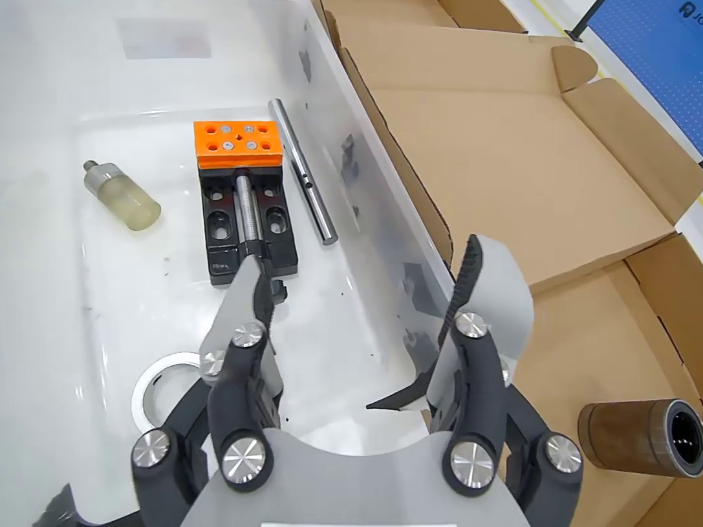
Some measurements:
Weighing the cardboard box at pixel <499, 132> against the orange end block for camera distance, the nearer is the orange end block.
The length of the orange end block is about 5 cm.
